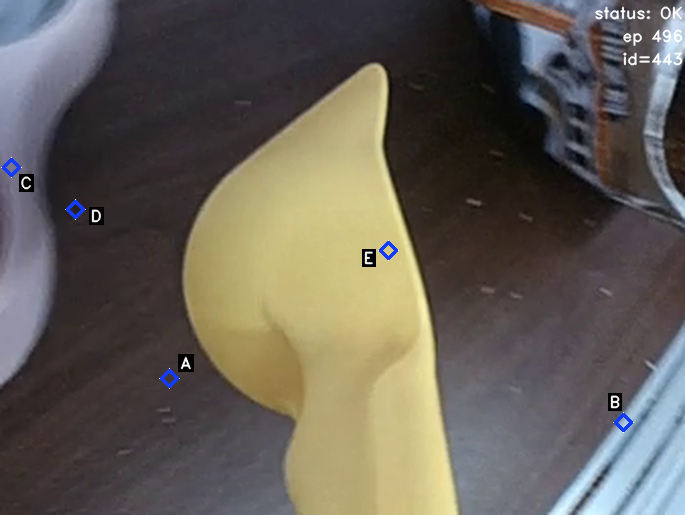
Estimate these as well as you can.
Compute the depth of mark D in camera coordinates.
33.9 centimeters
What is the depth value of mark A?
33.3 centimeters
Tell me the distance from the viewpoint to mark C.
28.1 centimeters
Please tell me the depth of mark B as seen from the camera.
44.6 centimeters
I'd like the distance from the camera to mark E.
11.4 centimeters
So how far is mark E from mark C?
23.2 centimeters
